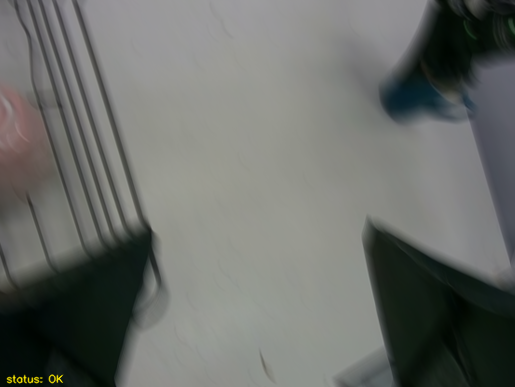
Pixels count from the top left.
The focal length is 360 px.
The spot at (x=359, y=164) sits 55.7 centimetres from the camera.
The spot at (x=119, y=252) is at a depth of 12.0 centimetres.
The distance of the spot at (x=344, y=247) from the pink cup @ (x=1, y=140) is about 41.7 centimetres.
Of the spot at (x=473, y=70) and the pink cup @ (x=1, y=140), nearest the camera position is the pink cup @ (x=1, y=140).
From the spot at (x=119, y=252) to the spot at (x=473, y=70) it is 52.0 centimetres.
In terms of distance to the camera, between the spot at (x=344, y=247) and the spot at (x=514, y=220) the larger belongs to the spot at (x=514, y=220).
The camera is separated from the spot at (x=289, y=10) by 54.5 centimetres.
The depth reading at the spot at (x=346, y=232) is 52.1 centimetres.
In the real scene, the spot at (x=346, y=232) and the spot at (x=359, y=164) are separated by 11.2 centimetres, point to point.
